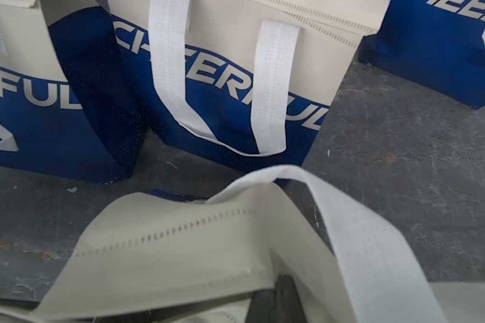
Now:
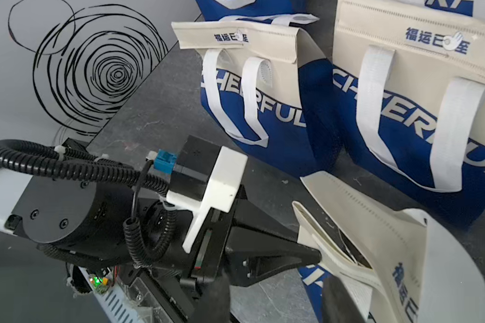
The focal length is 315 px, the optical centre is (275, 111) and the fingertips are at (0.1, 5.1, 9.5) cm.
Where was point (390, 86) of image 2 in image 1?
[193, 38]
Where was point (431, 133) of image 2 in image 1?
[247, 92]
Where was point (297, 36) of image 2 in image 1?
out of view
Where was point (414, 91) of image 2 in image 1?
[222, 42]
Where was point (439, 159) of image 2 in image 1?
[261, 119]
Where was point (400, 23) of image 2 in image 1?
out of view
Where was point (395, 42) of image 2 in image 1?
out of view
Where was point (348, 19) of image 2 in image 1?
out of view
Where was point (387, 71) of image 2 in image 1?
[186, 17]
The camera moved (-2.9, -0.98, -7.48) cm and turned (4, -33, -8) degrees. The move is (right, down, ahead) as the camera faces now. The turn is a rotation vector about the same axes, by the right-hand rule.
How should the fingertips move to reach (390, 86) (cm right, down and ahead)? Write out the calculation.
Match in image 1: (193, 38)
Lens distortion: small, but non-square pixels can throw off triangulation
Estimated depth ≈ 32.3 cm
Right of the camera ≈ 11.9 cm
Down from the camera ≈ -2.4 cm
Offset = (right, down, depth) - fingertips = (11.9, -2.4, 32.3) - (0.1, 5.1, 9.5) = (11.8, -7.5, 22.8) cm
If I closed now, would that point be between the fingertips? no
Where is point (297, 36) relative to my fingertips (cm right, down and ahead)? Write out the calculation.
Match in image 1: out of view, so can't triangulate
Estimated depth ≈ 31.9 cm
Right of the camera ≈ 2.3 cm
Down from the camera ≈ -7.1 cm
Offset = (right, down, depth) - fingertips = (2.3, -7.1, 31.9) - (0.1, 5.1, 9.5) = (2.2, -12.2, 22.4) cm
If I closed now, would that point be between the fingertips? no
